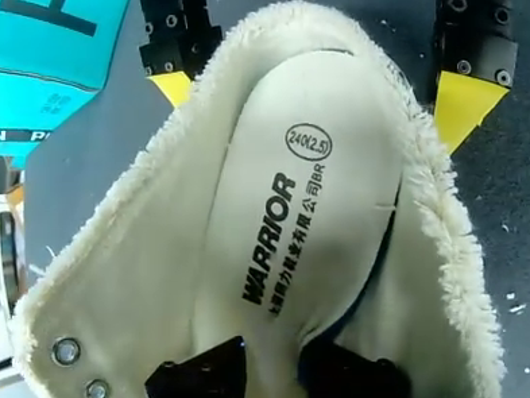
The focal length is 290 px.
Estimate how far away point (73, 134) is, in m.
0.218
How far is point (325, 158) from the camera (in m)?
0.085
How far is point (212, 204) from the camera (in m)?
0.096
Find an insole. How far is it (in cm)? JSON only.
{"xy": [302, 205], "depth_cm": 9.2}
